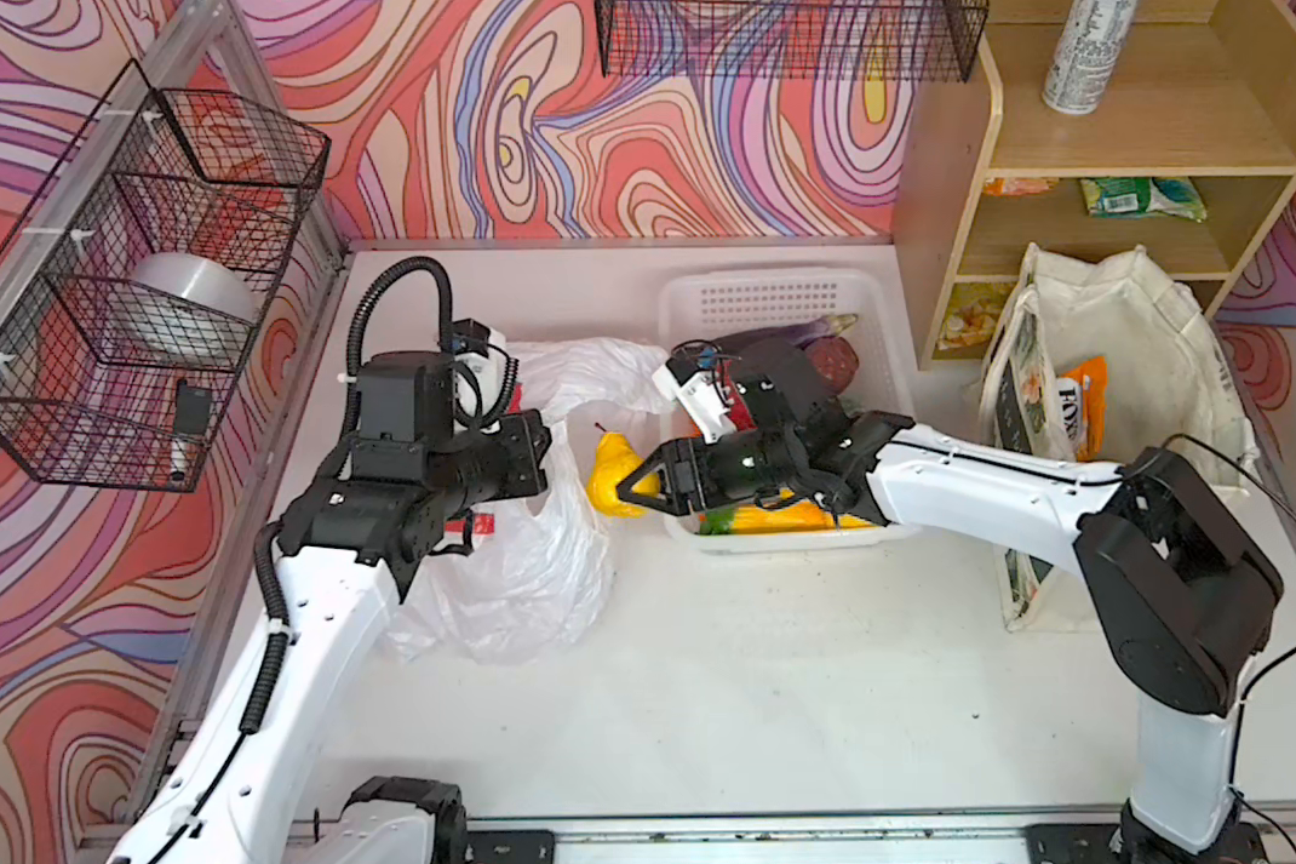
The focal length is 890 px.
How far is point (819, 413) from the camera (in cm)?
71.7
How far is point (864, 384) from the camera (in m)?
1.06
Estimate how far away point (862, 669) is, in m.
0.87
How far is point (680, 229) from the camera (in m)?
1.27
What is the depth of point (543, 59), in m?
1.07
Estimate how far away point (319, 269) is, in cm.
125.8
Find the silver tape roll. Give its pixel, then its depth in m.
(204, 279), 0.749 m
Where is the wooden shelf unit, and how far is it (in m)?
(984, 175), 0.864 m
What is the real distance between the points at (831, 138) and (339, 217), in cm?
68.4
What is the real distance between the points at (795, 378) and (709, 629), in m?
0.33
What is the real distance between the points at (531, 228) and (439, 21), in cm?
32.0
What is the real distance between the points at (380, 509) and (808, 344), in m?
0.60
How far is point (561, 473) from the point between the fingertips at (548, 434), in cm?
4.2
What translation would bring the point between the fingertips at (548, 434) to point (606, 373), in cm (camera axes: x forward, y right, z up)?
3.7, 4.8, 5.3
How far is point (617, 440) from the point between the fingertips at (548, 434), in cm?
8.3
